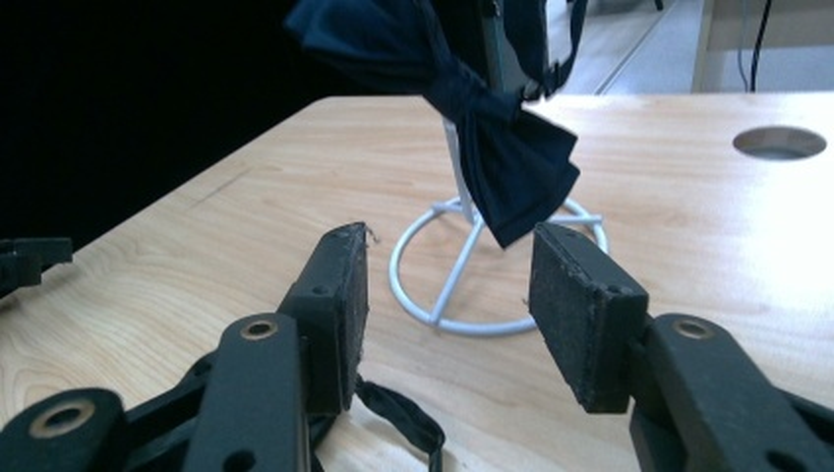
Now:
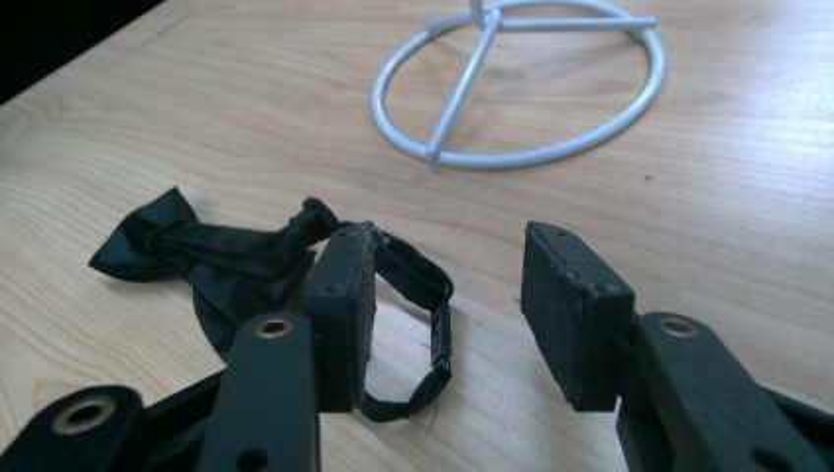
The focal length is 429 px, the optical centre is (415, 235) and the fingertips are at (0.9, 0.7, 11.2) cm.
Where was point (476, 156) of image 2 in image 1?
[468, 323]
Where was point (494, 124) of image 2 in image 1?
[482, 296]
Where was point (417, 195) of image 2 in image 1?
[422, 354]
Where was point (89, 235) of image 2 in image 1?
[160, 370]
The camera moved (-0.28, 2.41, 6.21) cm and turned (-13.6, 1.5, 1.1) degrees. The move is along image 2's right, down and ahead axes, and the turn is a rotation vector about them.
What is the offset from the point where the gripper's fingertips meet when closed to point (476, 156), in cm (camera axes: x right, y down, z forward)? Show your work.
In image 1: (468, 323)
Lens distortion: small
With the camera's turn undone = (468, 323) rotated by (13.6, -1.5, -1.1) degrees = (456, 219)
Shift in y = 219 − 156 = 63 px
Pixels from centre = 219 − 235 = -16 px
Depth = (focal length × move down − pixels from centre × move ahead) / shift = (429 × 2.41 − (-16) × 6.21) / 63 = (1033.89 − (-99.36)) / 63 = 1133.25 / 63 = 18.0 cm
Right of the camera = (x − centre x) × depth / focal length = (476 − 415) × 18.0 / 429 = 2.6 cm
Down from the camera = (y − centre y) × depth / focal length = (156 − 235) × 18.0 / 429 = -3.3 cm
From the fingertips = (right, down, depth) − fingertips = (2.6, -3.3, 18.0) − (0.9, 0.7, 11.2) = (1.7, -4.0, 6.8) cm
Between the fingers? no
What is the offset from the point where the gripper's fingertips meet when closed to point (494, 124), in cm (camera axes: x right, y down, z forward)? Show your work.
In image 1: (482, 296)
Lens distortion: small
With the camera's turn undone = (482, 296) rotated by (13.6, -1.5, -1.1) degrees = (470, 192)
Shift in y = 192 − 124 = 68 px
Pixels from centre = 192 − 235 = -43 px
Depth = (focal length × move down − pixels from centre × move ahead) / shift = (429 × 2.41 − (-43) × 6.21) / 68 = (1033.89 − (-267.03)) / 68 = 1300.92 / 68 = 19.1 cm
Right of the camera = (x − centre x) × depth / focal length = (494 − 415) × 19.1 / 429 = 3.5 cm
Down from the camera = (y − centre y) × depth / focal length = (124 − 235) × 19.1 / 429 = -4.9 cm
From the fingertips = (right, down, depth) − fingertips = (3.5, -4.9, 19.1) − (0.9, 0.7, 11.2) = (2.6, -5.6, 7.9) cm
Between the fingers? no
